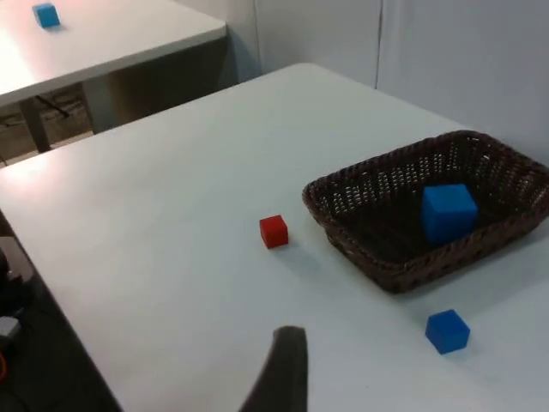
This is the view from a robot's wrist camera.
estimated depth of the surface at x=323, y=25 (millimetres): 1046
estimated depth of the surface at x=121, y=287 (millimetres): 628
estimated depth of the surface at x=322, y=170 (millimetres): 811
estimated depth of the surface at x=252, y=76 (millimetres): 1351
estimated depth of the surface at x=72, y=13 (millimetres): 1519
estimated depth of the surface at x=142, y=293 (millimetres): 619
